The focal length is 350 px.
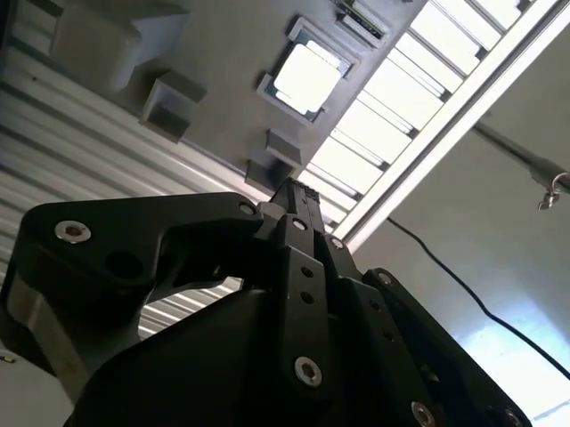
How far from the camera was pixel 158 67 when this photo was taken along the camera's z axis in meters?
0.281

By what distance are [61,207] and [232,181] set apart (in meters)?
0.271

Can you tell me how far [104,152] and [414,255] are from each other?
53.28 inches

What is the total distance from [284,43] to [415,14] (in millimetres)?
100

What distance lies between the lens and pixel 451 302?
162.2cm

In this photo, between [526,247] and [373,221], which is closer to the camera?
[373,221]

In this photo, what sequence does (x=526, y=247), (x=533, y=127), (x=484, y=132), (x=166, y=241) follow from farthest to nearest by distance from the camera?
(x=526, y=247) > (x=533, y=127) > (x=484, y=132) > (x=166, y=241)

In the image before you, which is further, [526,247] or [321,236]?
[526,247]

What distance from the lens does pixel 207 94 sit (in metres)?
0.292

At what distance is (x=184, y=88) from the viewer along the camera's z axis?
0.269 meters

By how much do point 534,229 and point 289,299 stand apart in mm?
1657

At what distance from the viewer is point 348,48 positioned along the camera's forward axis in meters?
0.273

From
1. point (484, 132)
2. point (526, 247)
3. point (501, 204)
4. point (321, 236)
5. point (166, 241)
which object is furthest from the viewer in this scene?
point (526, 247)

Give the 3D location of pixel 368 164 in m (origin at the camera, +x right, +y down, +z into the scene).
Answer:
(0.080, -0.046, 0.335)

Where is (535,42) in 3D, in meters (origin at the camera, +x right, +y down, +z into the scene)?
(0.200, -0.136, 0.278)

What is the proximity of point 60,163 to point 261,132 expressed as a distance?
0.194 metres

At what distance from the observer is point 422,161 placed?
0.332 metres

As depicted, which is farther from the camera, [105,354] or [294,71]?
[294,71]

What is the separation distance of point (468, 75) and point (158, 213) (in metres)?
0.302

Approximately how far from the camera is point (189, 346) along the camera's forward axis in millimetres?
65

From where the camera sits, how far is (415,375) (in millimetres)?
74

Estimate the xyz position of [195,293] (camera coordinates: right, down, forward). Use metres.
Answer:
(-0.105, 0.095, 0.417)

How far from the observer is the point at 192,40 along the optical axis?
0.888ft
